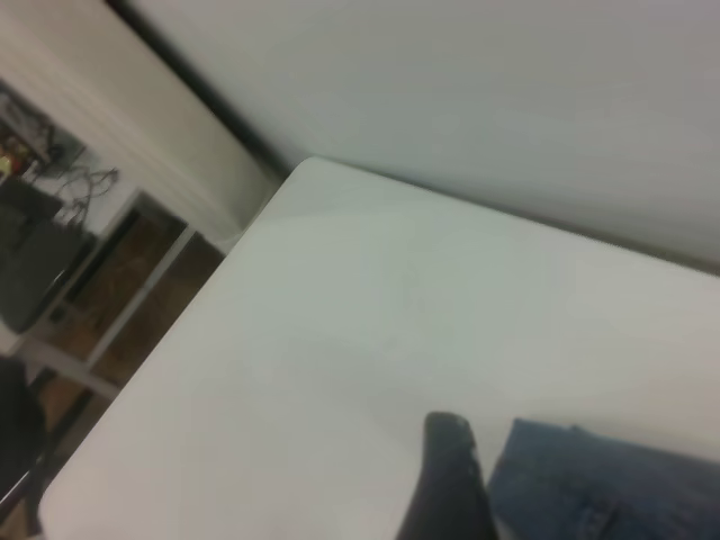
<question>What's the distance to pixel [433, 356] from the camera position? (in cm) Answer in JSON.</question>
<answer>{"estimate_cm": 63.3}</answer>
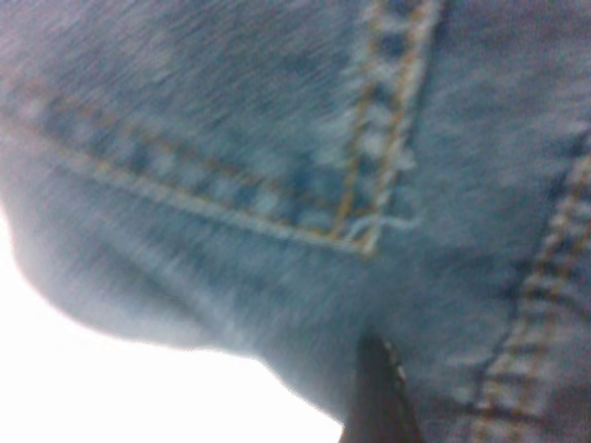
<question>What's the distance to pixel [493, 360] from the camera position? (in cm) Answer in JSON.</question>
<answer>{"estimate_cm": 12.0}</answer>
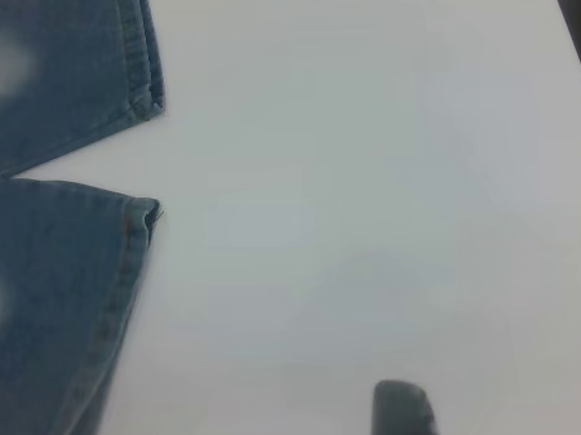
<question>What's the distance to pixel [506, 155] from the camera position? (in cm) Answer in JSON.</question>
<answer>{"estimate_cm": 50.1}</answer>
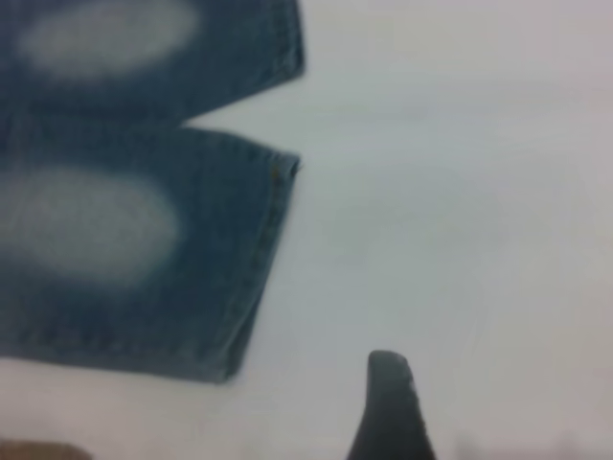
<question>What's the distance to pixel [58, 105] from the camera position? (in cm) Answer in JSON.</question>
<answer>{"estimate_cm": 54.3}</answer>
